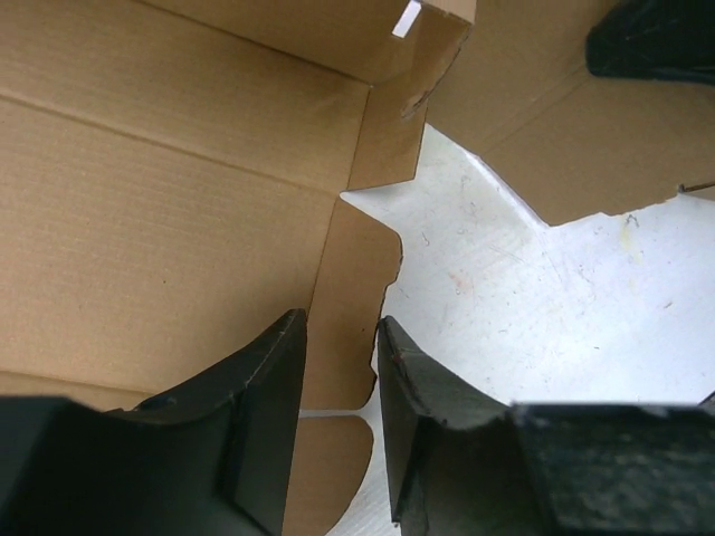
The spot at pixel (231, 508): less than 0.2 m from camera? Yep.
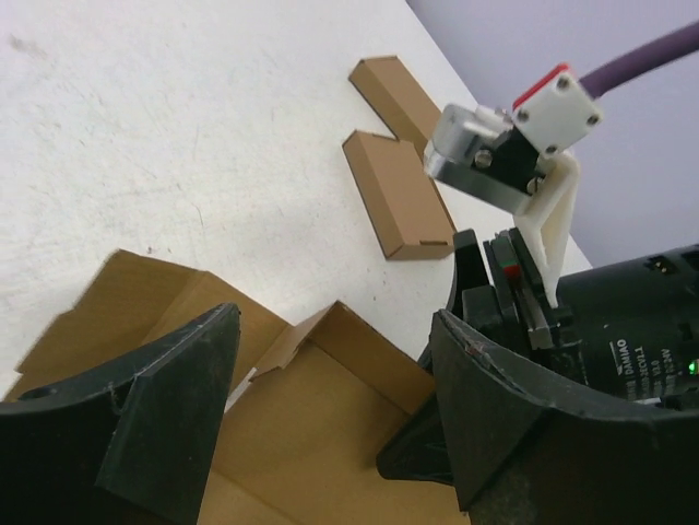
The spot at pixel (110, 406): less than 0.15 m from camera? Yep.
